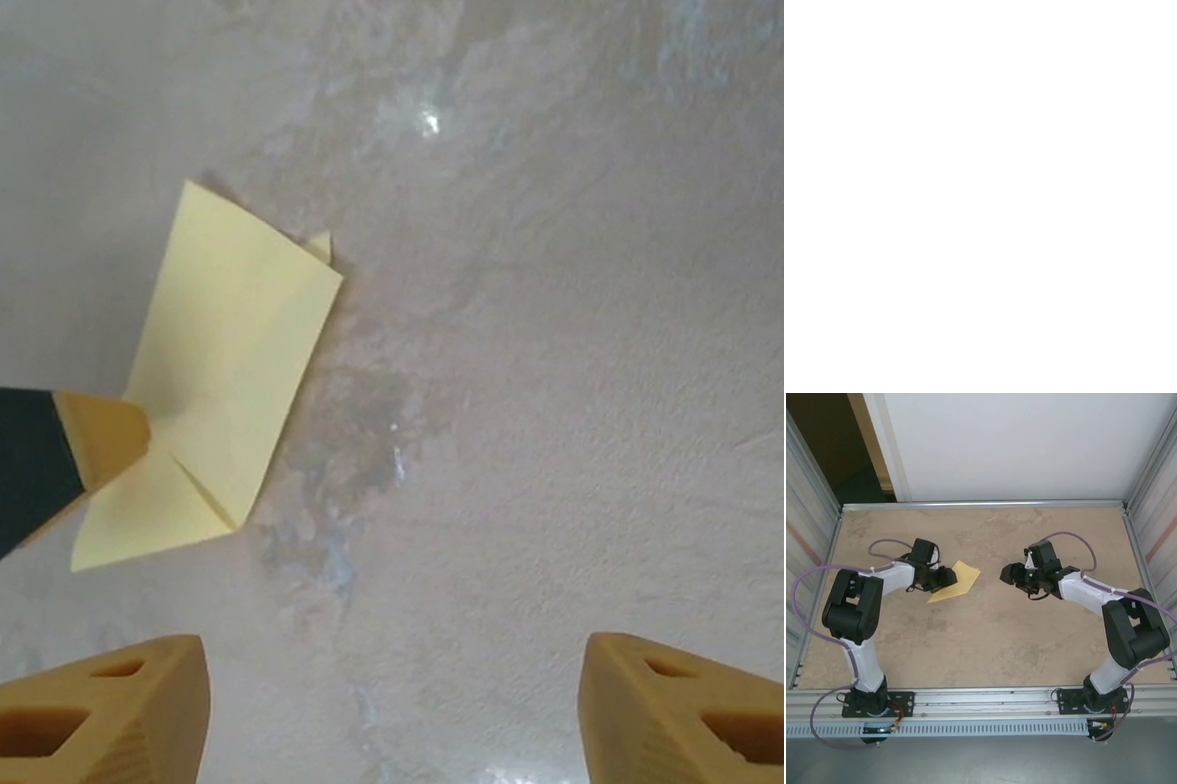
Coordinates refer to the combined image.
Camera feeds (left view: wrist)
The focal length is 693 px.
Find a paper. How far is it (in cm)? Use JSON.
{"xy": [221, 351], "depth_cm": 26.8}
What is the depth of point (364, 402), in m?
0.223
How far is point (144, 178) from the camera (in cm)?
30.6
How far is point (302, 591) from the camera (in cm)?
23.8
